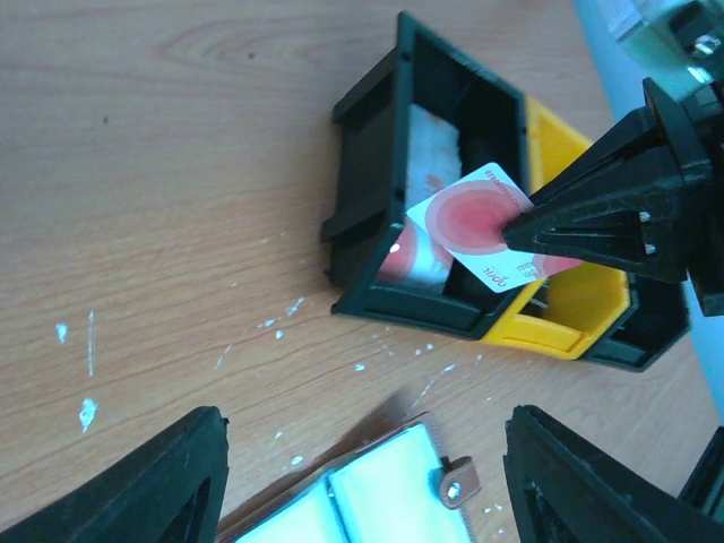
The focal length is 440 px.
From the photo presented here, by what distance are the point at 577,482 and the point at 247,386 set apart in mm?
199

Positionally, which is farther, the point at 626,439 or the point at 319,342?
the point at 626,439

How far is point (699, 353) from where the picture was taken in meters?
0.631

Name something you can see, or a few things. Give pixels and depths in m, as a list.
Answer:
- smooth black plastic bin (363, 204): 0.247 m

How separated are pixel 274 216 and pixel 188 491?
0.681 feet

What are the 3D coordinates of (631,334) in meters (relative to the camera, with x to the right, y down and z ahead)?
(0.276, 0.062, 0.442)

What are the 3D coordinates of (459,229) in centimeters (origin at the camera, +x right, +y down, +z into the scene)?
(5.3, -2.3, 23.1)

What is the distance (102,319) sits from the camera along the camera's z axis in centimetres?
20.8

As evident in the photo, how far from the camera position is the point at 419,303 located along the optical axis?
0.268 metres

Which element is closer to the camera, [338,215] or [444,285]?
[338,215]

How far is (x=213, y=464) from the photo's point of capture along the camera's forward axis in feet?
0.308

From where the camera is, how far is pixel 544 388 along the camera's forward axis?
39.2cm

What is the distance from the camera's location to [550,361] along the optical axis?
405mm

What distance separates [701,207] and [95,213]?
0.264 meters

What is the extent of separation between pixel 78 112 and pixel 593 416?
477 millimetres

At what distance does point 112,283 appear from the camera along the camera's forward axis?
0.702ft

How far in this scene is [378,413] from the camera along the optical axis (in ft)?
0.938

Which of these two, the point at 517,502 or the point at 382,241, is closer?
the point at 517,502
